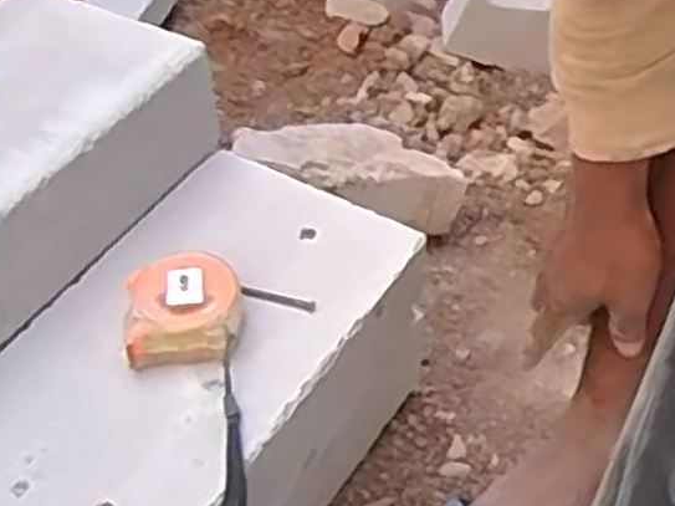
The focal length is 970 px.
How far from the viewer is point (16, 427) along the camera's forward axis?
63.7 centimetres

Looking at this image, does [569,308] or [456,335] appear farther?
[456,335]

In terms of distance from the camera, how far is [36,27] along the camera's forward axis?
0.775 metres

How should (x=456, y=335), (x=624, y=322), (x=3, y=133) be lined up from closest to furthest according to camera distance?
(x=624, y=322) → (x=3, y=133) → (x=456, y=335)

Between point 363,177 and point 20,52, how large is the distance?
399 mm

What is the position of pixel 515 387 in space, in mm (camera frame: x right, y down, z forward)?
(167, 127, 924)

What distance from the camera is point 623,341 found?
24.84 inches

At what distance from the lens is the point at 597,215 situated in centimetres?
56.7

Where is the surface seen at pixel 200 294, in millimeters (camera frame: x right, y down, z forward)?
(-93, 28, 658)

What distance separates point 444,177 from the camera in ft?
3.461

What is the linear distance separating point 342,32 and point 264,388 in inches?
36.71

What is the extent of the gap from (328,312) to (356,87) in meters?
0.761

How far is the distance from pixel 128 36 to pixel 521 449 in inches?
19.18

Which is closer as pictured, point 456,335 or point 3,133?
point 3,133

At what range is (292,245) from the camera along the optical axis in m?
0.741

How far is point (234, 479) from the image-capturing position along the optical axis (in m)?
0.605

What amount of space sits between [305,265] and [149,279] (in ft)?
0.406

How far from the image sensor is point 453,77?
1392 mm

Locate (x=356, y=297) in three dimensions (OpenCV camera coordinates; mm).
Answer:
(13, 32, 706)

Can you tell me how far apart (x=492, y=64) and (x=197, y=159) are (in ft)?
2.426

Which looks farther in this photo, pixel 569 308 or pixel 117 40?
pixel 117 40

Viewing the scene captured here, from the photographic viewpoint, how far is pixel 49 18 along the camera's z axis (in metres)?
0.777

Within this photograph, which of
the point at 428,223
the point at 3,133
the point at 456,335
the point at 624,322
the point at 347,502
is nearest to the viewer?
the point at 624,322
